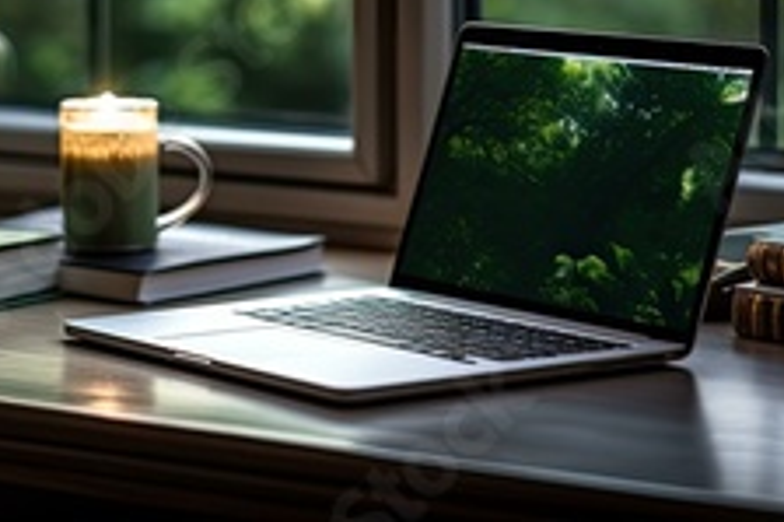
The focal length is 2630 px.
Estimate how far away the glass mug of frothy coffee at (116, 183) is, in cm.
230.3
